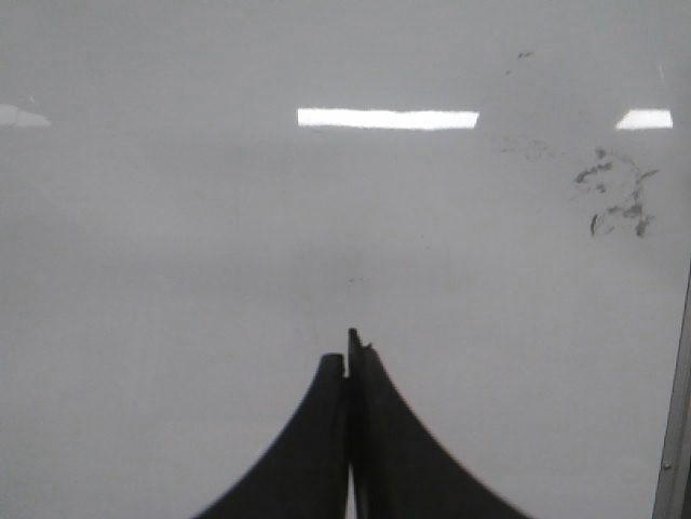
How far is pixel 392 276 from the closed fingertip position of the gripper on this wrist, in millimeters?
240

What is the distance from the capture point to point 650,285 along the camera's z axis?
35.2 cm

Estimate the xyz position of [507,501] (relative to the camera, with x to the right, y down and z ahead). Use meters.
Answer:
(0.120, 0.183, 0.388)

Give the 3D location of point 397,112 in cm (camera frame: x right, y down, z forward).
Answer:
(3.5, -8.3, 33.2)

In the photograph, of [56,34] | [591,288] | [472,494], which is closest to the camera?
[472,494]

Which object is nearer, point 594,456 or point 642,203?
point 642,203

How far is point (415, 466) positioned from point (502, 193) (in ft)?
0.960

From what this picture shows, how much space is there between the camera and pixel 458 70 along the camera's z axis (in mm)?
326

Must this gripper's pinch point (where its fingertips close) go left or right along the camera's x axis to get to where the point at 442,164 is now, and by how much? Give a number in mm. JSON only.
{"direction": "right", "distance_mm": 60}

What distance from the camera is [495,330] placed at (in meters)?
0.361

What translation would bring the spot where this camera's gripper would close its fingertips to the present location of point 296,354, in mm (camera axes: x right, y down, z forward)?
(-35, 42, 250)

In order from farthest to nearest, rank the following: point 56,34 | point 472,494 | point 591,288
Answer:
point 591,288 → point 56,34 → point 472,494

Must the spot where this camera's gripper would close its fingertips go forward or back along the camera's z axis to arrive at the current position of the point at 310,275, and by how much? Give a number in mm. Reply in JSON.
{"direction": "forward", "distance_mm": 238}

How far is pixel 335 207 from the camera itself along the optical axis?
345mm

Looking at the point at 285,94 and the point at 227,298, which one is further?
the point at 227,298

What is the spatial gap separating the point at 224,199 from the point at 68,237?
0.349ft

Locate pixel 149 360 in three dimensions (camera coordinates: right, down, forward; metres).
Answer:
(-0.133, 0.078, 0.370)

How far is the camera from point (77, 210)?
0.349 metres

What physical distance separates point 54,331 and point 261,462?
34.8 centimetres

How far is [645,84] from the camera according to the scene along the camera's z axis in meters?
0.326

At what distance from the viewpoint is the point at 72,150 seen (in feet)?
1.117

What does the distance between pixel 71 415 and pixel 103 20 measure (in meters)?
0.266

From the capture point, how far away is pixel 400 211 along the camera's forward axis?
1.132ft

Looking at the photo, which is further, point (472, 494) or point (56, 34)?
point (56, 34)

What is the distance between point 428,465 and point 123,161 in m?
0.320

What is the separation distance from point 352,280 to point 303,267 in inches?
1.32

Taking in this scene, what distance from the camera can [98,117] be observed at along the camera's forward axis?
1.100 ft
